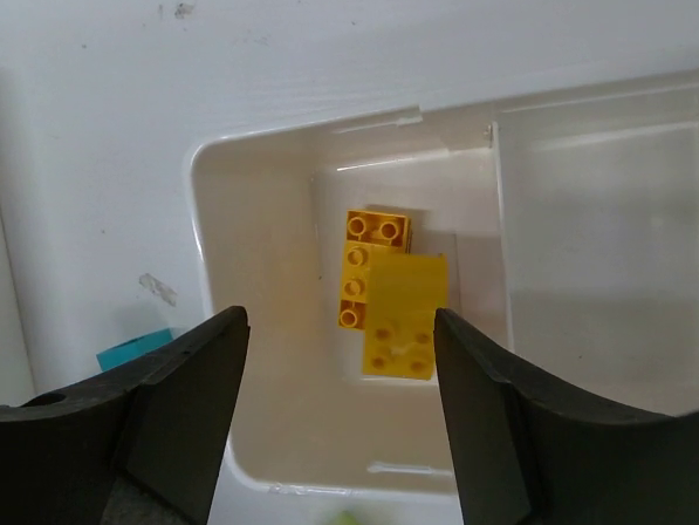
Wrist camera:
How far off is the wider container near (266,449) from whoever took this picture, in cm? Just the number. 19.2
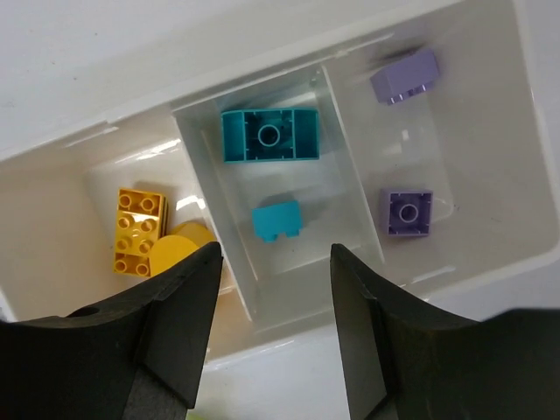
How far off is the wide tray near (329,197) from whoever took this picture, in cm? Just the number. 25.9
